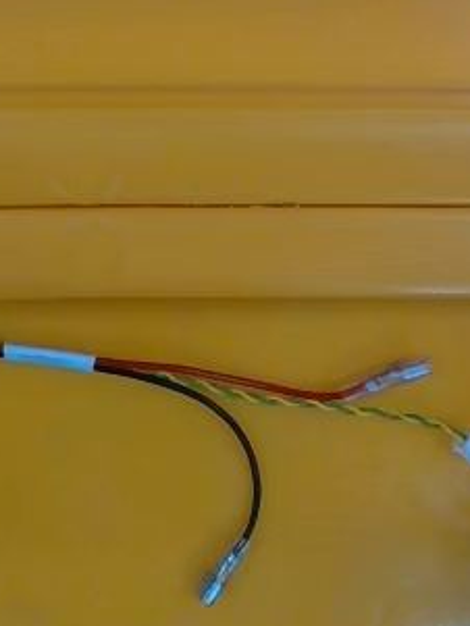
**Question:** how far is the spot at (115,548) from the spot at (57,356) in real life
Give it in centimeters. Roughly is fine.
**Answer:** 6 cm

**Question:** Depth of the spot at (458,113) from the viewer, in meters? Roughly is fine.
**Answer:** 0.15 m

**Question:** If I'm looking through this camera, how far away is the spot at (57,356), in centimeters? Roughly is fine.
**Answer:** 21 cm

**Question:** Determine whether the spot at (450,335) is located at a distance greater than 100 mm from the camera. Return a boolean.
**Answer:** True

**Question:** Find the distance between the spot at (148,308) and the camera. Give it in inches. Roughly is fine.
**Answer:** 8 in

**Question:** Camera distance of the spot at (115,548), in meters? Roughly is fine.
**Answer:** 0.22 m

